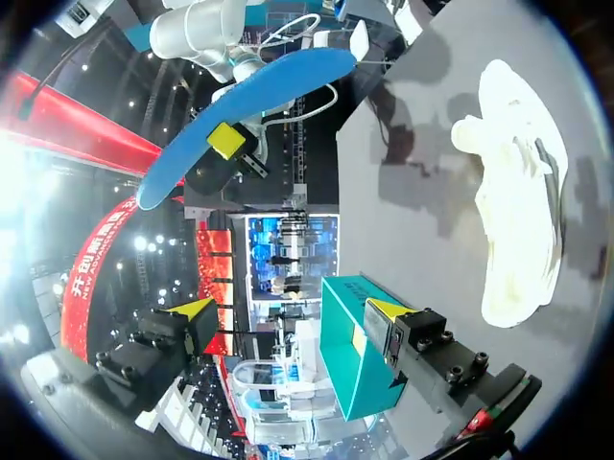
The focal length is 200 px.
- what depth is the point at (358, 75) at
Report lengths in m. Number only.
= 1.844
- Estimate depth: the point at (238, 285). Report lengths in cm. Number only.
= 564.5
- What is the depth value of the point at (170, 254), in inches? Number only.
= 195.2
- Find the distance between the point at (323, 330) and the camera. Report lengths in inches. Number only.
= 26.7
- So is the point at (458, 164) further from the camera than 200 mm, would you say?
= Yep
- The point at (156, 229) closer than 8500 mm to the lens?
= Yep
